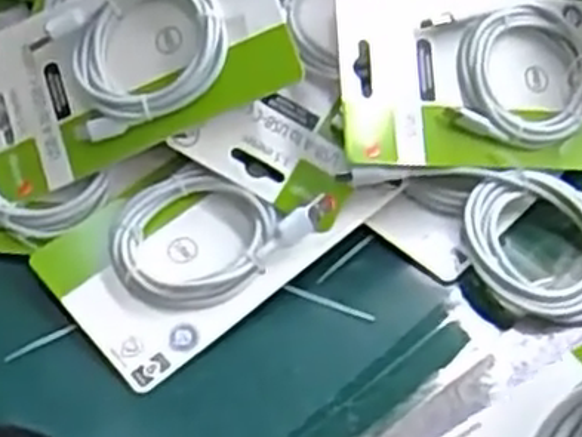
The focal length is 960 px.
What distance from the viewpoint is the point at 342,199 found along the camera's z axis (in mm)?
502

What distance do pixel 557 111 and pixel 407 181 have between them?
3.71 inches

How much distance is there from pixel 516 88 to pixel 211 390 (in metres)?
0.231

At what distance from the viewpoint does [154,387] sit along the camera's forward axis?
0.458 metres

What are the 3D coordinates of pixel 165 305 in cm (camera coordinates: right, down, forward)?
(-6.2, 4.3, 47.6)

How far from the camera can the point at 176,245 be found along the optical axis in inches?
19.60

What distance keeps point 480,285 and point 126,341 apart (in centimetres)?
17.8

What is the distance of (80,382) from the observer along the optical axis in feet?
1.524

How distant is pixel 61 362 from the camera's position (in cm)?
47.1

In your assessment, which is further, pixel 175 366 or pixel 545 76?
pixel 545 76

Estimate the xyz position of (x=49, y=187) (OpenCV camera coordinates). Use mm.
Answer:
(-131, -17, 525)

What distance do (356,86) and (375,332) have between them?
0.124 meters

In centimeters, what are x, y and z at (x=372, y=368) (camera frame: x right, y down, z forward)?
(3.9, 7.1, 45.8)

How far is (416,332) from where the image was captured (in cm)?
46.8

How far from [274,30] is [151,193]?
0.349 ft

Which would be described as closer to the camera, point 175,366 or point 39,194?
point 175,366

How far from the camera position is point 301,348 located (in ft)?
1.548

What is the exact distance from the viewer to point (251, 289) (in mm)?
480

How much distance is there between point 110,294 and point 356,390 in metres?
0.130

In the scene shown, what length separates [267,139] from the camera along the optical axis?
50.8 centimetres

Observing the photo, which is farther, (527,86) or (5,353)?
(527,86)
